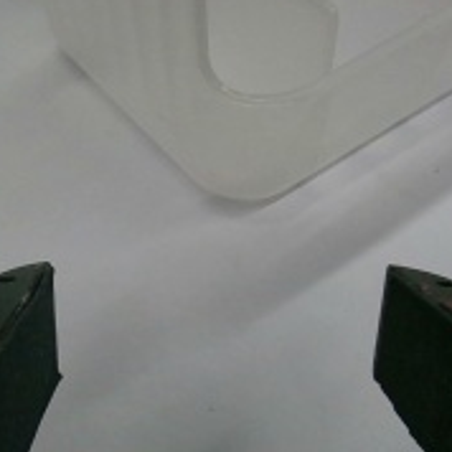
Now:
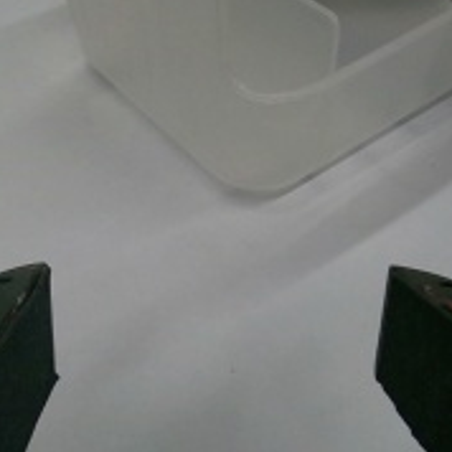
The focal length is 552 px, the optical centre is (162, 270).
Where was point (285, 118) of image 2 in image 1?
[273, 123]
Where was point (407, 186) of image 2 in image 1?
[408, 194]
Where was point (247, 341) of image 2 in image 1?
[226, 374]
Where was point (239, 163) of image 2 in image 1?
[222, 170]
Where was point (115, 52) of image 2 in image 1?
[87, 38]
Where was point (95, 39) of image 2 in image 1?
[65, 23]
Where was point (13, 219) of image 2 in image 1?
out of view
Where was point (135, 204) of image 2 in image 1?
[108, 211]
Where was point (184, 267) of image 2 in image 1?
[158, 286]
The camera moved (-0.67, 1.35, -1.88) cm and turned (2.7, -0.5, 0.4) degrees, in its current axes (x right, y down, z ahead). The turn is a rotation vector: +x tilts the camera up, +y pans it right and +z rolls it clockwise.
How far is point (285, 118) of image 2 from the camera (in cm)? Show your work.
In image 1: (273, 123)
Lens distortion: small
With the camera's turn undone = (273, 123) rotated by (-2.7, 0.5, -0.4) degrees = (276, 150)
Parallax in y = 150 - 118 = 32 px
Pixels from centre = 150 - 270 = -120 px
Depth = (focal length × move down - pixels from centre × move ahead) / parallax = (552 × 1.35 - (-120) × (-1.88)) / 32 = (745.2 - 225.6) / 32 = 519.6 / 32 = 16.2 cm
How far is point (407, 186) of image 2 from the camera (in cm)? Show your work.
In image 1: (408, 194)
Lens distortion: small
With the camera's turn undone = (408, 194) rotated by (-2.7, 0.5, -0.4) degrees = (412, 218)
Parallax in y = 218 - 186 = 32 px
Pixels from centre = 218 - 270 = -52 px
Depth = (focal length × move down - pixels from centre × move ahead) / parallax = (552 × 1.35 - (-52) × (-1.88)) / 32 = (745.2 - 97.76) / 32 = 647.44 / 32 = 20.2 cm
